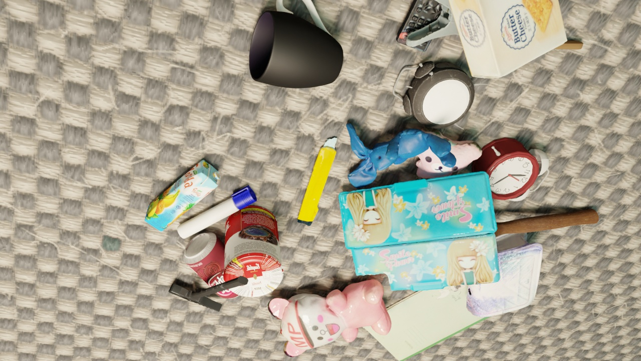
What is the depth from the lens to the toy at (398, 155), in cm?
66.4
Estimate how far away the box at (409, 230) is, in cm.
71.1
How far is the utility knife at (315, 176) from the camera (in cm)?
72.1
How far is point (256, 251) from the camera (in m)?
0.669
